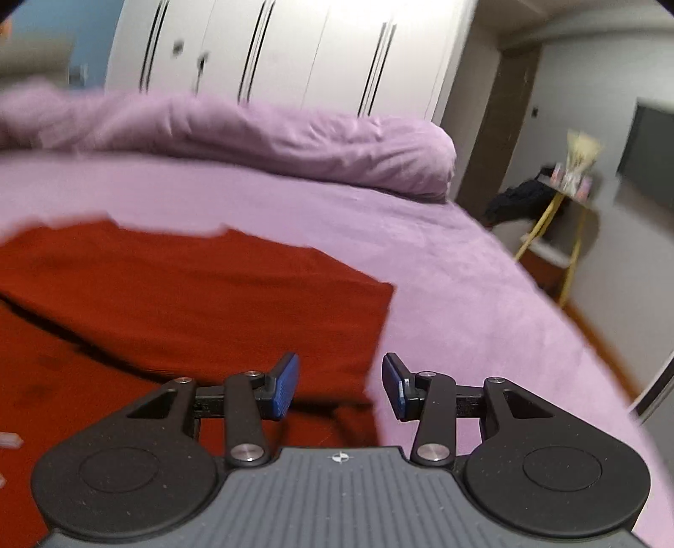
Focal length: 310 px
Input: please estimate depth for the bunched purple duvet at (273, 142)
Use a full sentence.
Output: The bunched purple duvet at (273, 142) lies at roughly 663 millimeters from the camera.
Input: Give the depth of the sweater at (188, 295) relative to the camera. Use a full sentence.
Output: Measured from the camera, the sweater at (188, 295) is 241 millimeters away.
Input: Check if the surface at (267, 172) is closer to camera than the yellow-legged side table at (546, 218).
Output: yes
